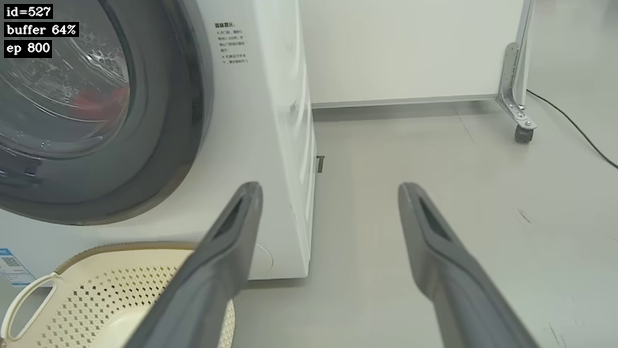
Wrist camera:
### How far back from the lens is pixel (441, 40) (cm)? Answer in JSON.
{"answer_cm": 92.5}

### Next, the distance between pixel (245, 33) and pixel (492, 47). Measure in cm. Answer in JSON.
{"answer_cm": 81.3}

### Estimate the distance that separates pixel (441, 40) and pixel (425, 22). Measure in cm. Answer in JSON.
{"answer_cm": 6.7}

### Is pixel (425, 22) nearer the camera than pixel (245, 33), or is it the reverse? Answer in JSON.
{"answer": "pixel (245, 33)"}

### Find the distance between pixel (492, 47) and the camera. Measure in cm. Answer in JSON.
{"answer_cm": 93.0}

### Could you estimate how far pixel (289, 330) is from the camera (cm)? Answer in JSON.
{"answer_cm": 54.7}

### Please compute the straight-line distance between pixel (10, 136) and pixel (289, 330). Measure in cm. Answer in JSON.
{"answer_cm": 49.4}

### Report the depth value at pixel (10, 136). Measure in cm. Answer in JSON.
{"answer_cm": 47.6}

